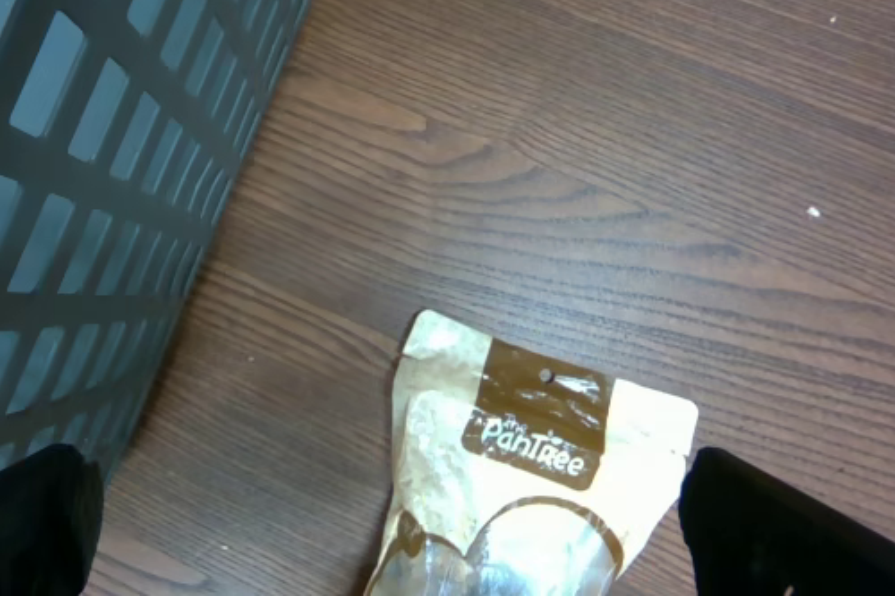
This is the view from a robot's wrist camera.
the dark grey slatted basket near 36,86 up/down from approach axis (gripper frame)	up: 5.4cm
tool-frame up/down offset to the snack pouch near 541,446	down: 13.9cm
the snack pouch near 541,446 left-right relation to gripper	right
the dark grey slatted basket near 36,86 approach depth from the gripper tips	5.8cm
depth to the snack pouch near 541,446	30.0cm
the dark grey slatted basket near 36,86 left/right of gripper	left
